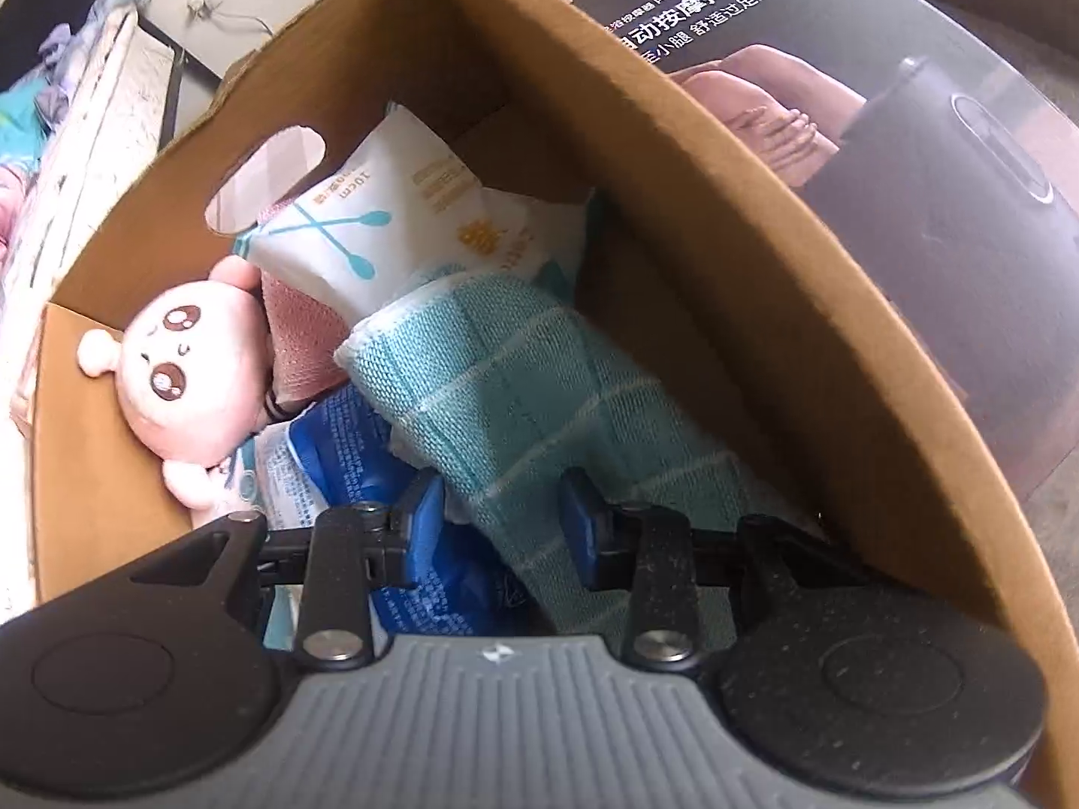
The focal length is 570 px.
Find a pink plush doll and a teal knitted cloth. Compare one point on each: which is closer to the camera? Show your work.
Pink plush doll: at (191, 367), depth ~ 24.1 cm
Teal knitted cloth: at (491, 377), depth ~ 15.7 cm
Comparison: 15.7 < 24.1
Closer to the camera: teal knitted cloth
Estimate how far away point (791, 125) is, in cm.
26.3
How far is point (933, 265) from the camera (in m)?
0.205
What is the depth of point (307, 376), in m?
0.224
